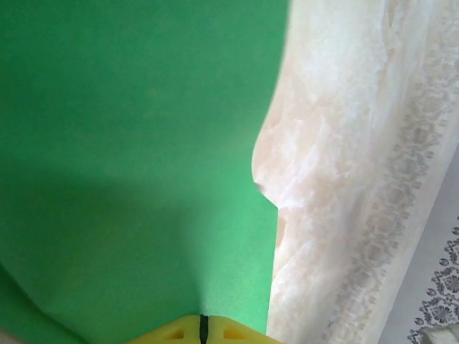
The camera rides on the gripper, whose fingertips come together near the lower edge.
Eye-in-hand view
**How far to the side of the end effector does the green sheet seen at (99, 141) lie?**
left by 0.6in

